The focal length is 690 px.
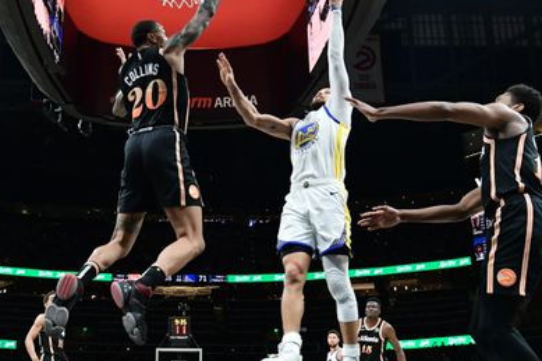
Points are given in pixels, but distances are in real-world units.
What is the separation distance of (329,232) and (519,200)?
1201mm

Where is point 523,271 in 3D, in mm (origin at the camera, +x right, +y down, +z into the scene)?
(1243, 458, 3605)

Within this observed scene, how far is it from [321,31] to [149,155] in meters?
3.58

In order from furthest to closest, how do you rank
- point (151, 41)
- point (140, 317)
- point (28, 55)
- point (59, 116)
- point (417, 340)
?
point (417, 340)
point (59, 116)
point (28, 55)
point (151, 41)
point (140, 317)

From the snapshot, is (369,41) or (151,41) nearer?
(151,41)

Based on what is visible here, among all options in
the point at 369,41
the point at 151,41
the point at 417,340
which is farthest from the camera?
the point at 417,340

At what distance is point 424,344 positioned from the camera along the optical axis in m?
28.5

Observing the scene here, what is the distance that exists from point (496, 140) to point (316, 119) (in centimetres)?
135

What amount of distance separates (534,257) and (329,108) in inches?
68.9

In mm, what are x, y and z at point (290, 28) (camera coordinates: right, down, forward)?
(203, -1768, 8331)

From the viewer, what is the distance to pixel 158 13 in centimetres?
795

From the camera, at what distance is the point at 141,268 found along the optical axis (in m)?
29.1

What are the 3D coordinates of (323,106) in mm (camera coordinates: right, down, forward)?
(361, -517, 5036)

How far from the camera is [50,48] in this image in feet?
22.6

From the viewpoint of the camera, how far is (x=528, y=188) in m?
3.82

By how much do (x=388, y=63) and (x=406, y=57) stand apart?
1118 mm

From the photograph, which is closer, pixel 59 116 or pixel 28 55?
pixel 28 55

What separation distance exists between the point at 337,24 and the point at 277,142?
25.4 meters

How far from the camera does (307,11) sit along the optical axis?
802 centimetres

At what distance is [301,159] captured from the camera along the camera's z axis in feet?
15.9

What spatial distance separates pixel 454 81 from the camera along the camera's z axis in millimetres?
23400

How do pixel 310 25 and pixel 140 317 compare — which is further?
pixel 310 25

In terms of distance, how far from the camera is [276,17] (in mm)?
8240
